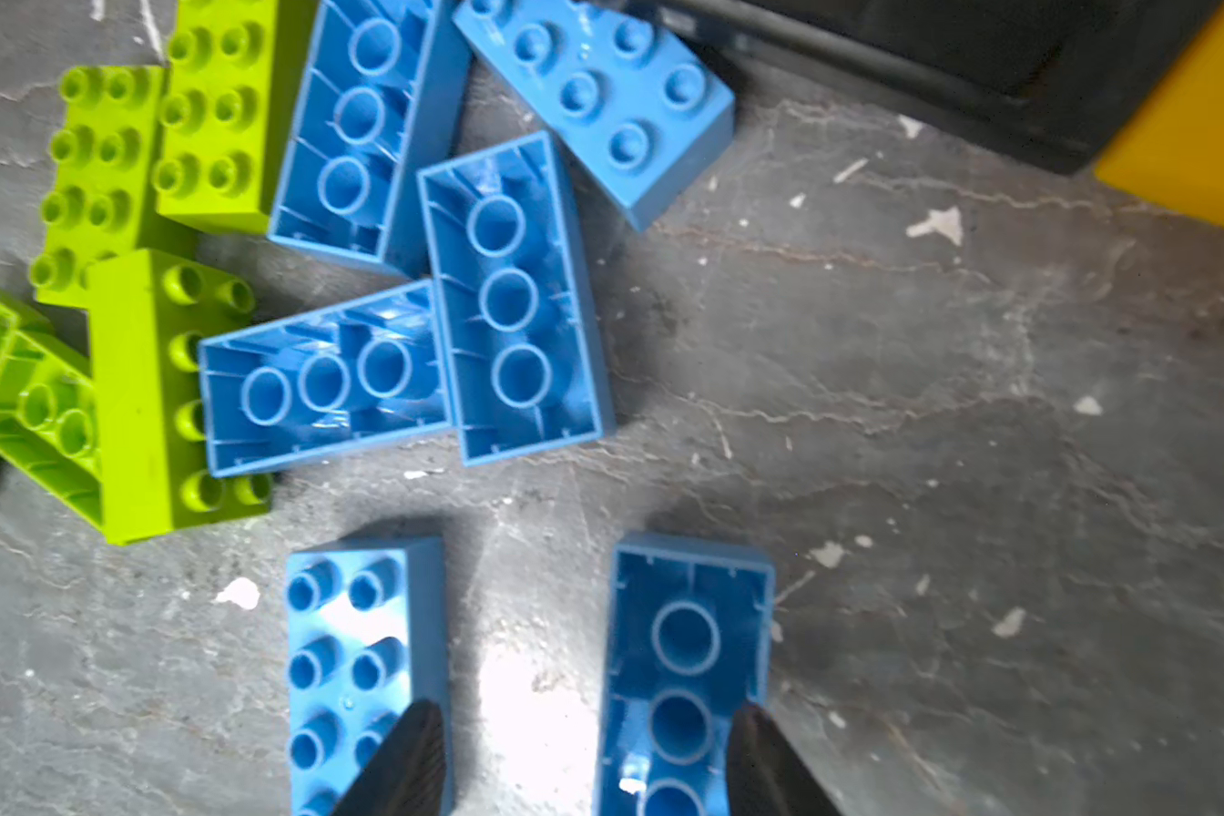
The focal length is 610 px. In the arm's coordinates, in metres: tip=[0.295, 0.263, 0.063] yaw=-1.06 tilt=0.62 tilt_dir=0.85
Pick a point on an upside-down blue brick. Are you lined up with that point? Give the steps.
Upside-down blue brick: at (682, 715)
Where the gripper would land if lowered vertically: (610, 673)
Offset right in the picture ≈ 0.014 m
Offset up in the picture ≈ -0.008 m
Picture right, in the arm's axes = (cos(yaw), sin(yaw)) = (cos(-1.06), sin(-1.06)) = (0.489, -0.872)
Picture up, in the arm's axes = (-sin(yaw), cos(yaw)) = (0.872, 0.489)
Move = offset right · picture right + offset up · picture up = 0.014 · (0.489, -0.872) + (-0.008) · (0.872, 0.489) = (0.000, -0.016) m
Target = tip + move = (0.295, 0.263) + (0.000, -0.016) = (0.295, 0.247) m
Length of the move = √(0.000² + (-0.016)²) = 0.016 m
Lined up (within 0.02 m)? 0.016 < 0.02, so yes
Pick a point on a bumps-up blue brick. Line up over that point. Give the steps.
Bumps-up blue brick: at (357, 667)
Where the gripper would land if lowered vertically: (610, 673)
Offset right in the picture ≈ -0.058 m
Offset up in the picture ≈ -0.004 m
Picture right, in the arm's axes = (cos(yaw), sin(yaw)) = (cos(-1.06), sin(-1.06)) = (0.489, -0.872)
Picture up, in the arm's axes = (-sin(yaw), cos(yaw)) = (0.872, 0.489)
Move = offset right · picture right + offset up · picture up = -0.058 · (0.489, -0.872) + (-0.004) · (0.872, 0.489) = (-0.032, 0.049) m
Target = tip + move = (0.295, 0.263) + (-0.032, 0.049) = (0.263, 0.312) m
Length of the move = √((-0.032)² + 0.049²) = 0.059 m
Lined up before moving (within 0.02 m)? 0.059 ≥ 0.02, so no
